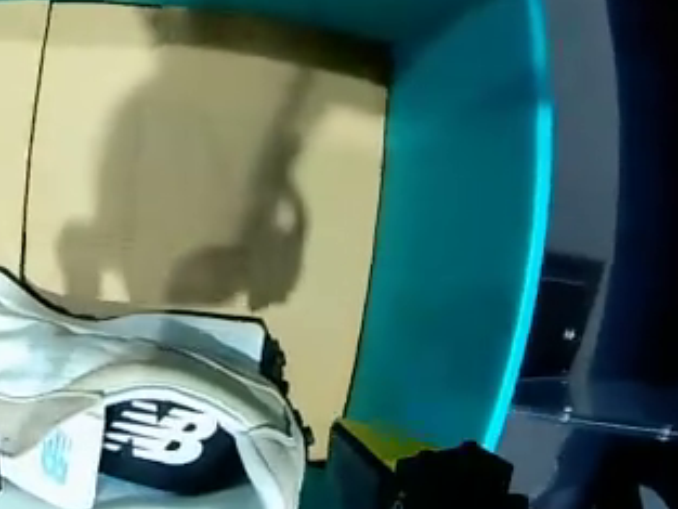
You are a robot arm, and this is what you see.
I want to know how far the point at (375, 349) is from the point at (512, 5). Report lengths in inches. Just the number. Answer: 8.0
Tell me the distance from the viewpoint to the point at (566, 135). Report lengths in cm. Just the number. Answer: 35.5
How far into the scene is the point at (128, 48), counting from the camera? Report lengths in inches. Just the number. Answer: 8.8
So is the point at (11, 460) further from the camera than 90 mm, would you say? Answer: yes
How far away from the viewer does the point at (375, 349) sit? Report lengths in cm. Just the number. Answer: 27.7
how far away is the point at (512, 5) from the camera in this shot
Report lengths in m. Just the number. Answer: 0.171
